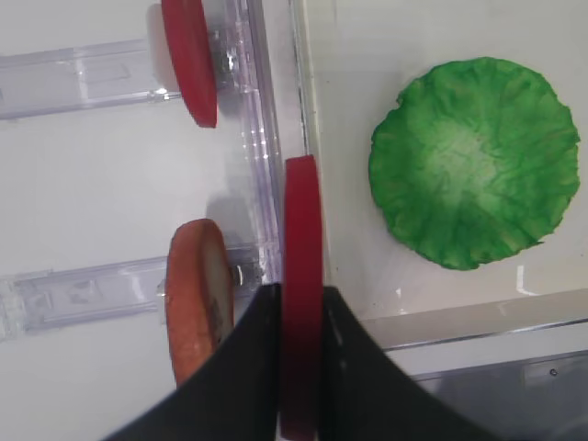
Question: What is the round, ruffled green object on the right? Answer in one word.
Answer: Lettuce

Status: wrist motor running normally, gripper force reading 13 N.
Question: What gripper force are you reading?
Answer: 13 N

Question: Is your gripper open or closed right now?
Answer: It looks closed around a red piece.

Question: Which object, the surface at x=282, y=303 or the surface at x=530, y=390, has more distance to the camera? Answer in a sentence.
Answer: Of the surface at x=282, y=303 and the surface at x=530, y=390, the one farther from the camera is the surface at x=530, y=390.

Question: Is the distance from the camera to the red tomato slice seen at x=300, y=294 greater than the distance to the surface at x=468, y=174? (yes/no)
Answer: no

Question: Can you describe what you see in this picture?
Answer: I see a ruffled green lettuce leaf in a pale tray on the right, with thin red pieces and a reddish-brown piece standing on edge near clear plastic rails on the left.

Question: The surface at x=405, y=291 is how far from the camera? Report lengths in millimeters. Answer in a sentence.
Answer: Looking through the camera, the surface at x=405, y=291 is about 294 millimeters away.

